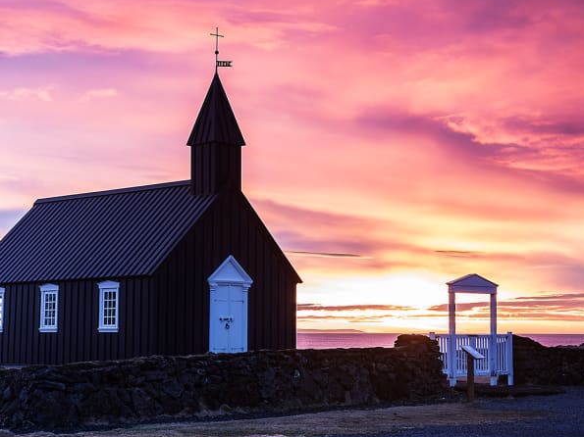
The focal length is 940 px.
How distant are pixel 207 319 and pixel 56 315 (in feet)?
19.3

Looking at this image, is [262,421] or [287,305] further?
[287,305]

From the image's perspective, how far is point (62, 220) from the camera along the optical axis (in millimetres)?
37745

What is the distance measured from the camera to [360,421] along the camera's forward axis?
2096 cm

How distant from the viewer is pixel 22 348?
3475 centimetres

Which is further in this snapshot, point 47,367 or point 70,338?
point 70,338

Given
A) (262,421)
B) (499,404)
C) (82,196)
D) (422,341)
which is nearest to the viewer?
(262,421)

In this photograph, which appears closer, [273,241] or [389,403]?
[389,403]

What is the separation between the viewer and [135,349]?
3040 centimetres

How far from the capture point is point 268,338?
111 feet

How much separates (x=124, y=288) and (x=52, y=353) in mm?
4469

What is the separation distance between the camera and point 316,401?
2583 cm

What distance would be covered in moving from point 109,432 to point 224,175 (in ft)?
49.0

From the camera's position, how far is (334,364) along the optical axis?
26.8m

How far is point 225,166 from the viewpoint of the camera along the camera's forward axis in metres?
33.5

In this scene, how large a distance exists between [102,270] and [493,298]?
13.2 metres

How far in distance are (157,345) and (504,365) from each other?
38.0 feet

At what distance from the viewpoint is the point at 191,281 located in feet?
103

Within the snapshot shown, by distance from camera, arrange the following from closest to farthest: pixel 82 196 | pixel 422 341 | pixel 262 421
pixel 262 421 → pixel 422 341 → pixel 82 196

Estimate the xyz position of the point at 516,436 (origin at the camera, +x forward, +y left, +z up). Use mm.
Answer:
(17920, -4275, -4153)

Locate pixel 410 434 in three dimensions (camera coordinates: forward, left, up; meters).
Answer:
(18.23, -2.30, -4.18)

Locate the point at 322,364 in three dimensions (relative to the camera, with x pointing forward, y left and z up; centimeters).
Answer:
(2652, -86, -413)

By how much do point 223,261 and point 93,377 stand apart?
35.4ft
